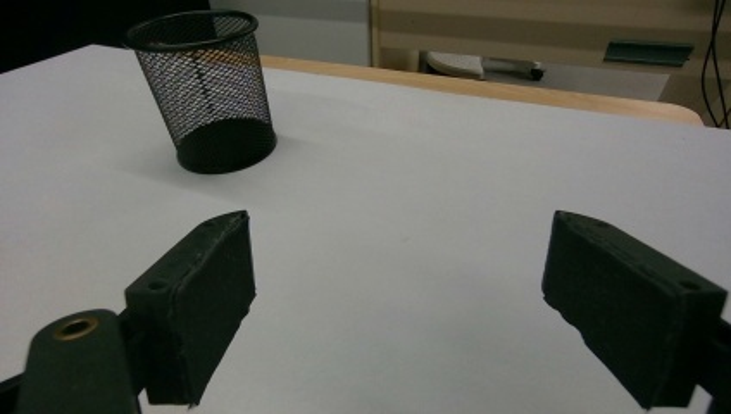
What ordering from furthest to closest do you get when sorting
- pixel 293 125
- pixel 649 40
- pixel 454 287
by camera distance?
pixel 649 40 → pixel 293 125 → pixel 454 287

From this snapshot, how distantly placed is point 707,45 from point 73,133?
149.6cm

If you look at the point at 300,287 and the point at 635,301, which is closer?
the point at 635,301

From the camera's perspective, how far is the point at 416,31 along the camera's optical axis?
54.40 inches

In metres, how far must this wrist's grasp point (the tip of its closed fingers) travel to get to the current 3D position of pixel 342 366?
0.088

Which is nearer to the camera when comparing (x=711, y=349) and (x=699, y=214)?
(x=711, y=349)

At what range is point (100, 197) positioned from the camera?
0.895 feet

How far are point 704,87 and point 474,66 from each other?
0.920 metres

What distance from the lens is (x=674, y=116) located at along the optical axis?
37.9 cm

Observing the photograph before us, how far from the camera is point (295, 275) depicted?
0.211 m

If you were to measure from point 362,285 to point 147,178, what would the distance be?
7.88 inches

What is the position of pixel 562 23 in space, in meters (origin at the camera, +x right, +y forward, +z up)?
(0.629, 1.178, 0.579)

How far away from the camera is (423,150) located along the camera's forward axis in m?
0.307

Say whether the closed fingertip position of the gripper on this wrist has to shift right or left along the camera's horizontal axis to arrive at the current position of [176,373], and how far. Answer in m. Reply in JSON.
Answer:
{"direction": "left", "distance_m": 0.042}

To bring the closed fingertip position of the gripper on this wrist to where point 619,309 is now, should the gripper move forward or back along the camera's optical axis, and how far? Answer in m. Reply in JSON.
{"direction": "back", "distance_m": 0.038}

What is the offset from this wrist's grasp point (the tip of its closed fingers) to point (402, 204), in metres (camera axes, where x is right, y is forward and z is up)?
(0.017, 0.143, 0.008)

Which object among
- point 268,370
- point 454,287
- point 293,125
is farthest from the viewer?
point 293,125

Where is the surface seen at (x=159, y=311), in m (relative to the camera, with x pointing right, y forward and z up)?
(-0.034, 0.062, -0.017)

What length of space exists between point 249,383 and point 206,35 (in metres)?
0.255

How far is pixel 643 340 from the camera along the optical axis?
0.228 feet

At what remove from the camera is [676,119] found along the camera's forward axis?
375 mm

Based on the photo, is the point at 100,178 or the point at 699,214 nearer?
the point at 699,214

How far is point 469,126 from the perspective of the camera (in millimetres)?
335

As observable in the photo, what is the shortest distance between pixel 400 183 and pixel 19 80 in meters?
0.522

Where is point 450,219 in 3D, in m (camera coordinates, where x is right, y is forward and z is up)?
(0.056, 0.242, -0.009)

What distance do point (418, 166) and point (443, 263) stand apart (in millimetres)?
99

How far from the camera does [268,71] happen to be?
46.0cm
